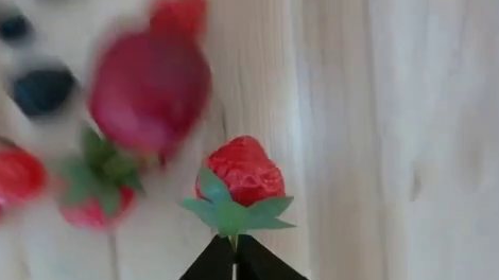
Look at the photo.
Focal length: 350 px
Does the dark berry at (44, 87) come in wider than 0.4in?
yes
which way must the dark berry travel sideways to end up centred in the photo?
right
